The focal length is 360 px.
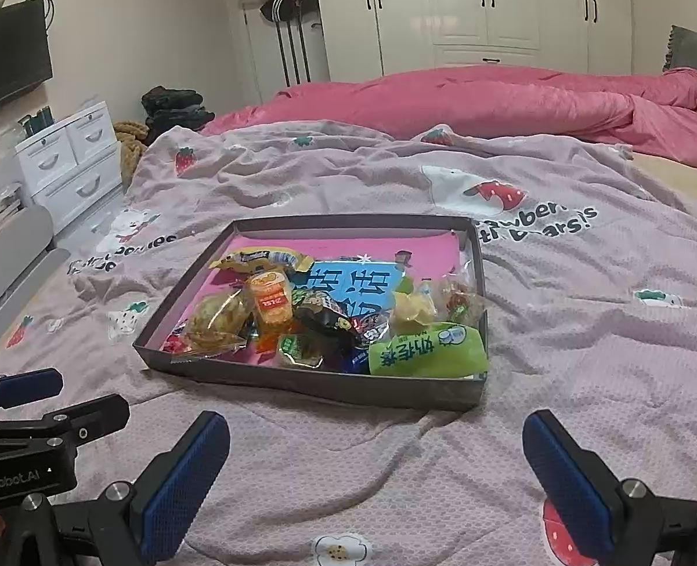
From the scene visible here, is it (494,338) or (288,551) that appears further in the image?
(494,338)

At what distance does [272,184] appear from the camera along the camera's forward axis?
1.861ft

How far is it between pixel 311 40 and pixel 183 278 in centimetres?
325.9

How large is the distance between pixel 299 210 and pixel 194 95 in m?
2.056

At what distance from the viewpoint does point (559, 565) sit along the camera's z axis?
4.81 inches

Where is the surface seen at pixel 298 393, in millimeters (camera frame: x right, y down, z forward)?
(-39, 83, 260)

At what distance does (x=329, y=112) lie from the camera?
2.502 ft

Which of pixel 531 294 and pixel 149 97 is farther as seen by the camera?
pixel 149 97

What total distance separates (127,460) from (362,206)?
0.413 meters

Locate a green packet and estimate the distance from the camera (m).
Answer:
(426, 349), 0.227 m

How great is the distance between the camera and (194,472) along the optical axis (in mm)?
80

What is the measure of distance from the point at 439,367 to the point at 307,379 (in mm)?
91

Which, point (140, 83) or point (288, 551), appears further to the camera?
point (140, 83)

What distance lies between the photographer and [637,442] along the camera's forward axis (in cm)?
16.7

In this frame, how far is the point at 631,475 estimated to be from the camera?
15.2 centimetres

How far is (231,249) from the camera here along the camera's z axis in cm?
43.8

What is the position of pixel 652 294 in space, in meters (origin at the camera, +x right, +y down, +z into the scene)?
(0.307, 0.005, 0.265)

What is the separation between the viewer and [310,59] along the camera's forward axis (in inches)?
112.25
